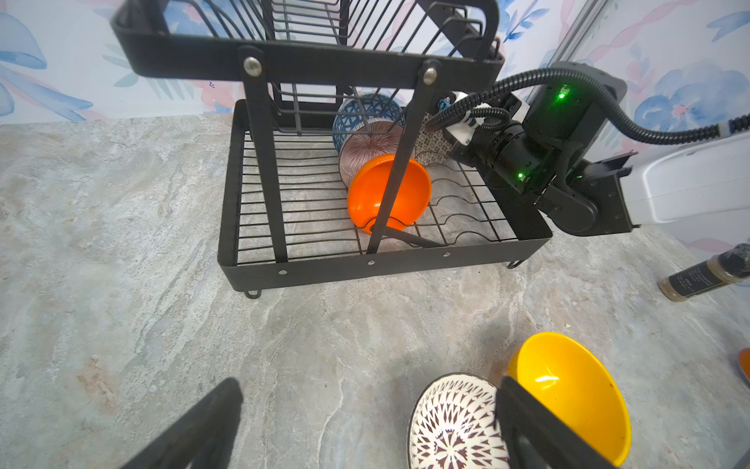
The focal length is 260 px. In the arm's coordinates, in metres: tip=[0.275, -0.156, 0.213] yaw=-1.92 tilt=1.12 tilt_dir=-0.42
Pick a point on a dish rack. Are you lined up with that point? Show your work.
Dish rack: pixel (308, 54)
Going straight down, the gripper lands at: (333, 431)
Gap right in the picture ≈ -0.037 m
Gap up in the picture ≈ 0.133 m
Picture right, in the arm's axes = (cos(yaw), sin(yaw)) = (cos(-1.92), sin(-1.92)) = (-0.342, -0.940)
Picture up, in the arm's axes = (-sin(yaw), cos(yaw)) = (0.940, -0.342)
Move = gap right × picture right + gap up × picture up = -0.037 × (-0.342, -0.940) + 0.133 × (0.940, -0.342) = (0.138, -0.011) m
Target = tip + move = (0.275, -0.156) + (0.138, -0.011) = (0.413, -0.167) m
Length of the move = √(0.138² + (-0.011)²) = 0.138 m
Lined up (within 0.02 m)? 0.138 ≥ 0.02, so no
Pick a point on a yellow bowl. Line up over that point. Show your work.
Yellow bowl: pixel (553, 365)
Going straight down, the gripper lands at: (333, 431)
Gap right in the picture ≈ 0.241 m
Gap up in the picture ≈ 0.057 m
Picture right, in the arm's axes = (cos(yaw), sin(yaw)) = (cos(-1.92), sin(-1.92)) = (-0.342, -0.940)
Picture up, in the arm's axes = (-sin(yaw), cos(yaw)) = (0.940, -0.342)
Move = gap right × picture right + gap up × picture up = 0.241 × (-0.342, -0.940) + 0.057 × (0.940, -0.342) = (-0.029, -0.246) m
Target = tip + move = (0.275, -0.156) + (-0.029, -0.246) = (0.246, -0.402) m
Length of the move = √((-0.029)² + (-0.246)²) = 0.248 m
Lined up before the move (within 0.02 m)? 0.248 ≥ 0.02, so no
